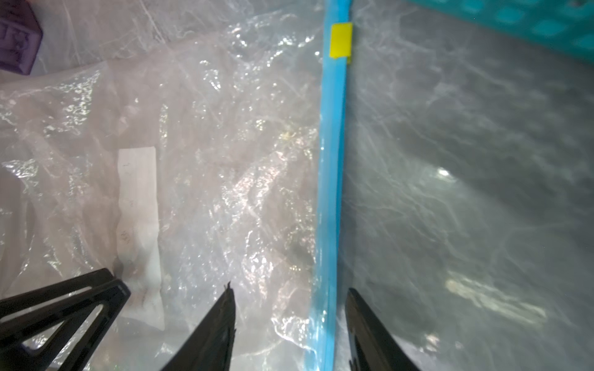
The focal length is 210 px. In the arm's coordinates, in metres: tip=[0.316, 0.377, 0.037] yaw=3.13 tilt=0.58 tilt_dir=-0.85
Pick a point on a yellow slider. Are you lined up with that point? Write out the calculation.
Yellow slider: pixel (341, 41)
Where the gripper would land: (307, 278)
Gap right in the image ~ 0.017 m
Gap up in the image ~ 0.110 m
Image right, in the arm's axes = (cos(yaw), sin(yaw)) = (cos(3.13), sin(3.13)) = (-1.000, 0.012)
Image up, in the arm's axes = (-sin(yaw), cos(yaw)) = (-0.012, -1.000)
Move = gap right * image right + gap up * image up = 0.017 * (-1.000, 0.012) + 0.110 * (-0.012, -1.000) = (-0.018, -0.110) m
New position = tip + move = (0.316, 0.377) + (-0.018, -0.110) = (0.298, 0.267) m
Length of the move = sqrt((-0.018)**2 + (-0.110)**2) = 0.111 m
Lined up (within 0.02 m)? 0.111 >= 0.02, so no
